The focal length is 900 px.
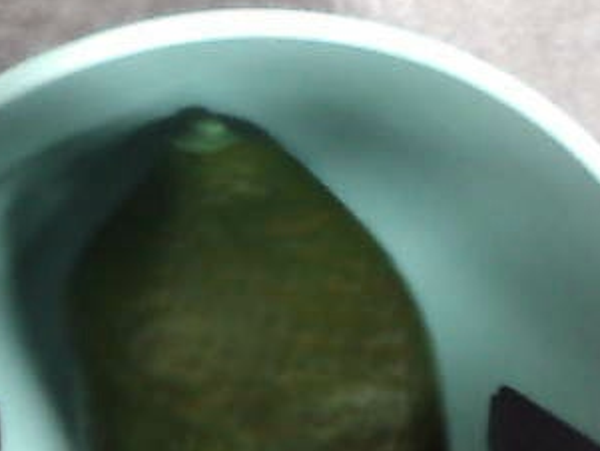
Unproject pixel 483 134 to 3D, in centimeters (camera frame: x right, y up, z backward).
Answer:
(2.4, 1.2, -11.9)

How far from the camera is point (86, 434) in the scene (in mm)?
117

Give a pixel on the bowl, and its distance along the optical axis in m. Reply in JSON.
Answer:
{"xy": [533, 262], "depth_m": 0.134}

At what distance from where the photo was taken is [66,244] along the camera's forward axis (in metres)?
0.15

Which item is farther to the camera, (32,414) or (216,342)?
(32,414)

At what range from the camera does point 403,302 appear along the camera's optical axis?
4.75 inches

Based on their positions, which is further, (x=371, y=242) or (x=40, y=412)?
(x=40, y=412)

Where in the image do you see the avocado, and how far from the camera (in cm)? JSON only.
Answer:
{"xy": [264, 402], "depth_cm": 10.6}

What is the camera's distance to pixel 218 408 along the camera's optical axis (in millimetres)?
106

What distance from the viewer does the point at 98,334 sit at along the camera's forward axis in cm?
11.5

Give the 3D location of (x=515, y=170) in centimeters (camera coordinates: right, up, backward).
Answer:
(2.8, 0.7, -12.2)

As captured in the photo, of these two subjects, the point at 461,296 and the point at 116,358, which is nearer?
the point at 116,358

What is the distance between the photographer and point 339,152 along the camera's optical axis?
5.54 inches

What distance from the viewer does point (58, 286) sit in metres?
0.15

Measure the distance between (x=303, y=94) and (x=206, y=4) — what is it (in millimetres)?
42

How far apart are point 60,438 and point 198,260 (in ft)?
0.19

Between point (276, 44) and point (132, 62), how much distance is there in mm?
17

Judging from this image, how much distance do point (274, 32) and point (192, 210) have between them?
2.7 centimetres

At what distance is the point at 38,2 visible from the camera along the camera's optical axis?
14.9cm
